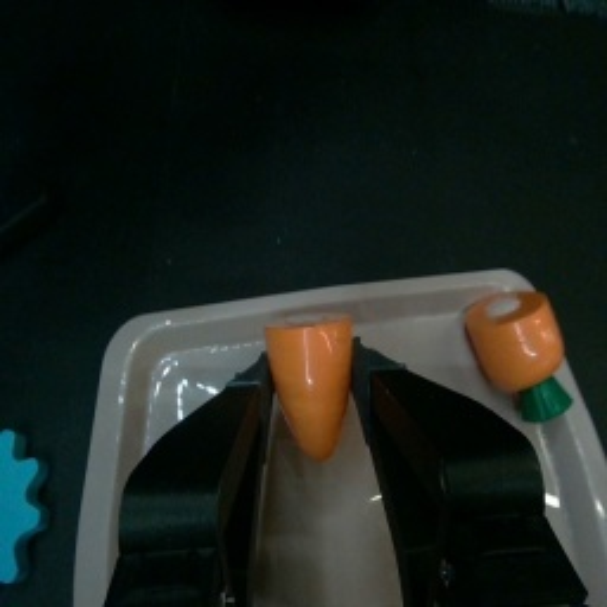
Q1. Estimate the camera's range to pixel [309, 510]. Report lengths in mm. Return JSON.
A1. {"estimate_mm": 154}

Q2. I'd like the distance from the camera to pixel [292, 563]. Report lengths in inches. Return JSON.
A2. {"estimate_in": 5.8}

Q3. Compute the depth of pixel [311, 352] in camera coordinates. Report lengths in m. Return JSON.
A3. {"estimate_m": 0.124}

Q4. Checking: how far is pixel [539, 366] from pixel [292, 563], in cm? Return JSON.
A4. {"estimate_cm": 11.7}

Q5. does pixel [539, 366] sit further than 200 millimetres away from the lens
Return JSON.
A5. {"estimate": false}

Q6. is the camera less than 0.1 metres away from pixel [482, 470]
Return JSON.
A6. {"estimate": true}

